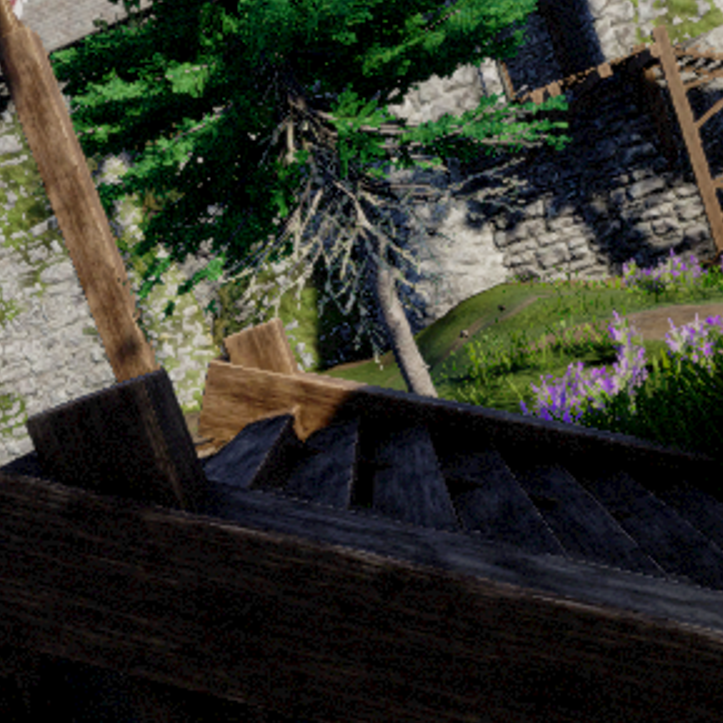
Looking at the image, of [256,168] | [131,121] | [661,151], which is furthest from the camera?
[661,151]

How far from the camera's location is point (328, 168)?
8949mm

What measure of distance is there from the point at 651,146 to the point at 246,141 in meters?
18.6

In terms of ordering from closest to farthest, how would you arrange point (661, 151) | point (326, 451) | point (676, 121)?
point (326, 451), point (676, 121), point (661, 151)

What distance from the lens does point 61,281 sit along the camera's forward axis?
28762 mm

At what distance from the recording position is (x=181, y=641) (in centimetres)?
217

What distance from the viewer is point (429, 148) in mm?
8490

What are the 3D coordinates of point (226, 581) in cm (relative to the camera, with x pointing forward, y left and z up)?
(215, 38, -61)

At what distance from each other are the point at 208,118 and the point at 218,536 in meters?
6.49

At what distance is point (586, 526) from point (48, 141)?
16.5ft

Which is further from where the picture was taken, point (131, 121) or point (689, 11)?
point (689, 11)

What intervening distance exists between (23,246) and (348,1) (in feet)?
81.7

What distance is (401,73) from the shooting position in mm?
8633

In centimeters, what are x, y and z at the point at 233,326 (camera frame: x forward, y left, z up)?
(2856, 474, 121)

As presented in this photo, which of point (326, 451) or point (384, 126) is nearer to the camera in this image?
point (326, 451)

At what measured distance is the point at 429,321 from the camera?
999 inches

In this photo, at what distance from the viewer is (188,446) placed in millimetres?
2374

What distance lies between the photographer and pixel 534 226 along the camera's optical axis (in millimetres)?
25545

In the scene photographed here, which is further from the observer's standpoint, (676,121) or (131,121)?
(676,121)

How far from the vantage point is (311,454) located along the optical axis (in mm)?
4284

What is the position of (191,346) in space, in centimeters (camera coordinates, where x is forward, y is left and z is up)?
(2802, 619, 49)

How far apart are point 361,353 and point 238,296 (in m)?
4.84

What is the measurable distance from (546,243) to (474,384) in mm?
13728
